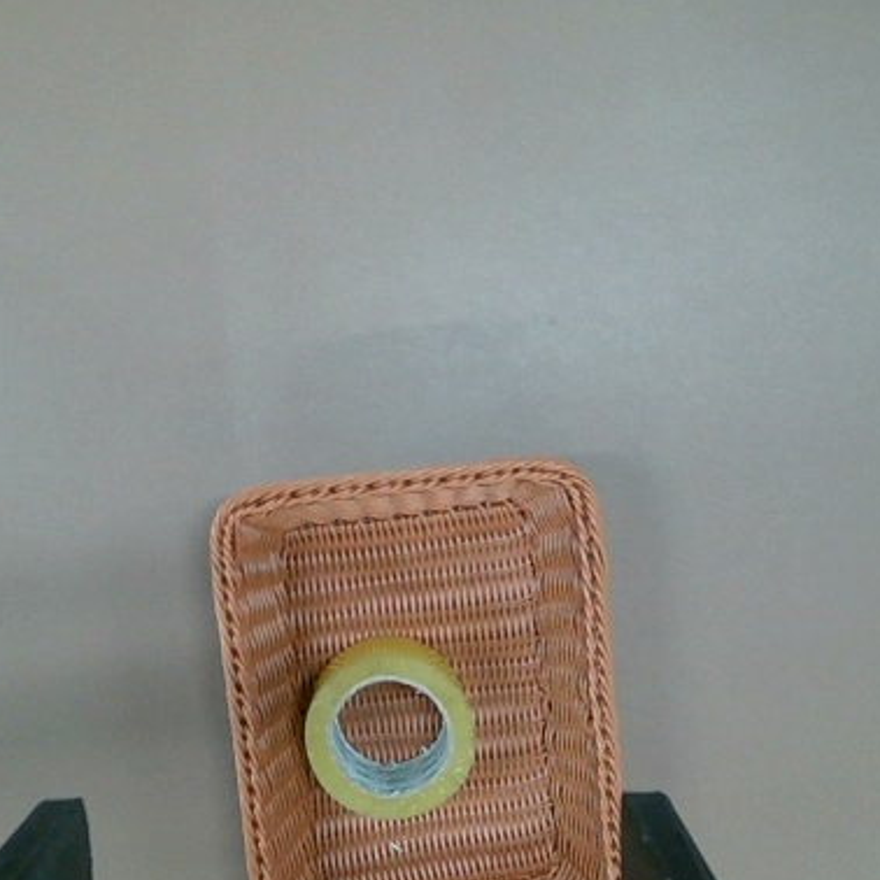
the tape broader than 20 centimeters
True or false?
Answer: false
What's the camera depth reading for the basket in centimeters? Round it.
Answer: 62 centimeters
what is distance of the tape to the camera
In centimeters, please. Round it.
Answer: 60 centimeters
